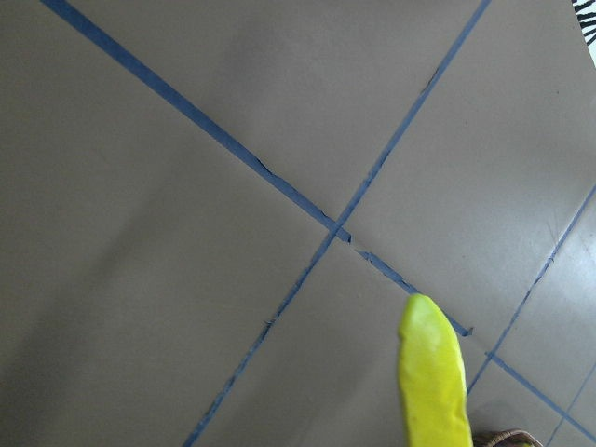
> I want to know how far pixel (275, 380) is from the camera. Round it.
17 inches.
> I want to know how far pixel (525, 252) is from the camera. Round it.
25 inches.
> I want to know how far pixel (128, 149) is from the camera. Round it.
12 inches.
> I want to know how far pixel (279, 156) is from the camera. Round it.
15 inches.
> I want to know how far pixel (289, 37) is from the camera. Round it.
14 inches.
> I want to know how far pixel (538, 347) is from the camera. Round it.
29 inches.
